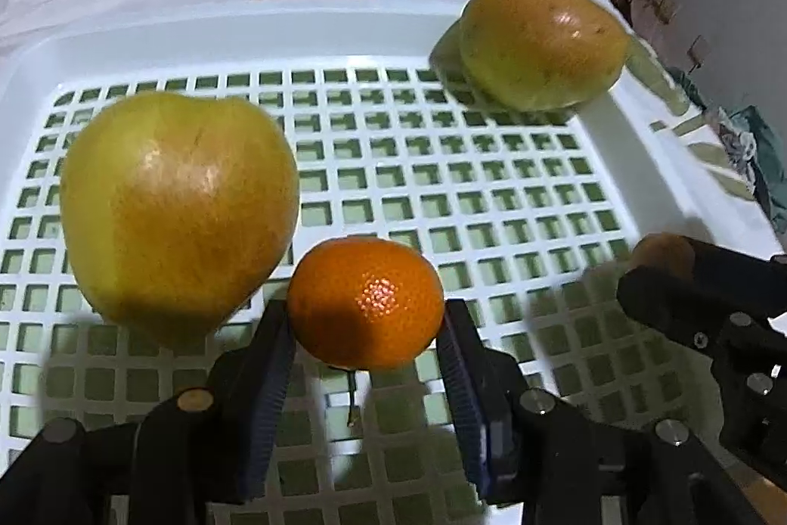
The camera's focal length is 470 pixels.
Of the orange tangerine @ (366, 304) or the yellow-green apple, which would a right-moving sweep hit last?
A. the orange tangerine B. the yellow-green apple

A. the orange tangerine

A card covers exactly one half of the image, right or left. Which half must it be if the yellow-green apple is showing?
A. left B. right

B. right

Would the claim that the orange tangerine @ (366, 304) is larger than the mango be incorrect for the real objects?
A. no B. yes

B. yes

To slide the mango away from the orange tangerine @ (366, 304), which way should I push it, left or right, from the camera's view?
A. right B. left

A. right

If a depth cutoff kept only the closer of the orange tangerine @ (366, 304) and the mango, would the orange tangerine @ (366, 304) be kept?
A. no B. yes

B. yes

Which side of the photo, bottom or top, should a crop start from so that the mango disappears before the yellow-green apple?
A. bottom B. top

B. top

